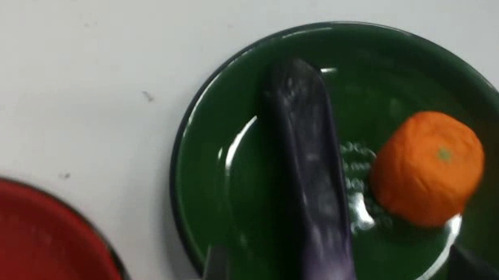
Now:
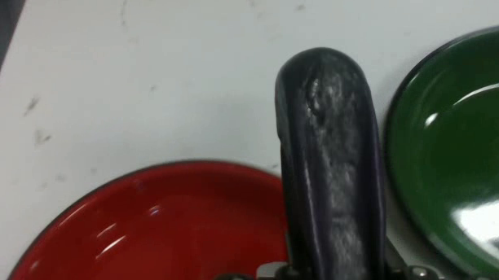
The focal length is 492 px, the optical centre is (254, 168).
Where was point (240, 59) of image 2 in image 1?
[41, 54]
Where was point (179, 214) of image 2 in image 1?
out of view
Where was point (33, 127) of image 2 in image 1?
out of view
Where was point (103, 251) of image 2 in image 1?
out of view
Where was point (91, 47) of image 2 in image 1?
out of view
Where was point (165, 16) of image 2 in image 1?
out of view
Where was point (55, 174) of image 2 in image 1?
out of view
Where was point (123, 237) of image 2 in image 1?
out of view
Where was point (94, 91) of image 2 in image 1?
out of view
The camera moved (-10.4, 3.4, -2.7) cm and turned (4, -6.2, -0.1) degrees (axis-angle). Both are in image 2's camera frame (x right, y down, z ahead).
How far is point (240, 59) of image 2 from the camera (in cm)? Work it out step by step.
Same point in image 1: (41, 54)
Lens distortion: small
Corrected for the turn = (41, 54) rotated by (-4, 6.2, 0.1) degrees = (104, 93)
Parallax in x = 104 − 240 = -136 px
Pixels from centre = 104 − 254 = -150 px
Depth = (focal length × move right − pixels from centre × move ahead) / parallax = (492 × (-10.4) − (-150) × (-2.7)) / (-136) = (-5116.8 − 405) / (-136) = -5521.8 / (-136) = 40.6 cm
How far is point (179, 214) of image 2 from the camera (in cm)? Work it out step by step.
Same point in image 1: out of view, so can't triangulate
Estimated depth ≈ 34.6 cm
